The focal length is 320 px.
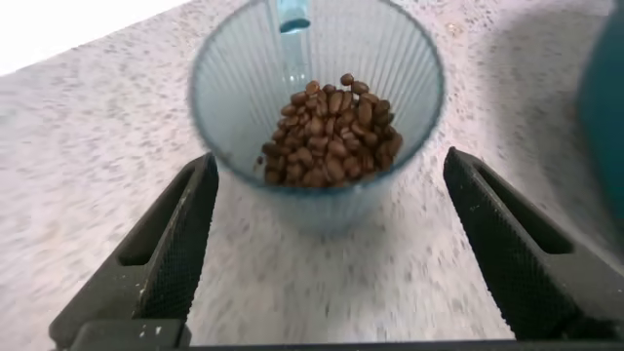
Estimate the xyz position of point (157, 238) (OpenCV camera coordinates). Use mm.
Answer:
(-39, 17, 82)

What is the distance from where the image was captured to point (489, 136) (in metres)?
0.208

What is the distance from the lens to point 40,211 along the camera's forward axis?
218 millimetres

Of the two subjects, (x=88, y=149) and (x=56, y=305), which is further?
(x=88, y=149)

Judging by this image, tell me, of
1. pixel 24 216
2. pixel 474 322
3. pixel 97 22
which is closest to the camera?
pixel 474 322

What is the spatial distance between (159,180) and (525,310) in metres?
0.211

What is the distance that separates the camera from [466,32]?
241mm

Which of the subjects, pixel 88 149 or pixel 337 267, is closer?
pixel 337 267

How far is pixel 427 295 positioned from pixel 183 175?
0.147 meters

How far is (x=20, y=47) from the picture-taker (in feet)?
0.826

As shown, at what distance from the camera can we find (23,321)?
191mm

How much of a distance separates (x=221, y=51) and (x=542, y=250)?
0.120m

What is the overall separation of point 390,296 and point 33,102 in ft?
1.008

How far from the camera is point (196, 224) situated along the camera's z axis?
0.097 metres

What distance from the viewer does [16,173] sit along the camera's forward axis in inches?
9.11

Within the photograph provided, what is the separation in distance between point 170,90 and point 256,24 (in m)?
0.143

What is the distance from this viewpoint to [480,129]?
0.690 feet

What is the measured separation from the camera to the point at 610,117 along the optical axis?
0.161 metres

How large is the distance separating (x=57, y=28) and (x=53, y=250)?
0.178 meters

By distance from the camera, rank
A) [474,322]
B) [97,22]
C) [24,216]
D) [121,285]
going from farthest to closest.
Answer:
[97,22] → [24,216] → [474,322] → [121,285]

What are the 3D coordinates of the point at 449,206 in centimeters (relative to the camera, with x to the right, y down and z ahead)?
(8.9, 2.0, 19.3)

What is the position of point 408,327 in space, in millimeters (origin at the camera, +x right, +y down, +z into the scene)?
(56, 83, 171)

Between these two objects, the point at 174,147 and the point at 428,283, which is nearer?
the point at 428,283
